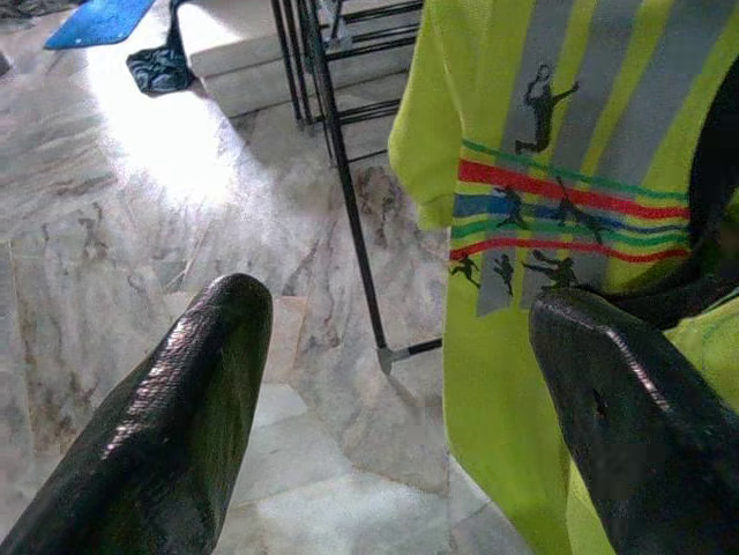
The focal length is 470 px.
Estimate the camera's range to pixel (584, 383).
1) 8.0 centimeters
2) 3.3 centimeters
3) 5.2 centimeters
1
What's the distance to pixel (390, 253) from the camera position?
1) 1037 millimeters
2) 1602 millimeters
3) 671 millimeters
1
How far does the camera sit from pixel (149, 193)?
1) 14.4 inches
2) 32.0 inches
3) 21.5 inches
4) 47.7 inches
4
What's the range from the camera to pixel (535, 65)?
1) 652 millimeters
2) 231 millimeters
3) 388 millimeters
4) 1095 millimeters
2
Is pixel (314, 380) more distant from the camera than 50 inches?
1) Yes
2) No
2
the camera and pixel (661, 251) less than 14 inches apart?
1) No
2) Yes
2
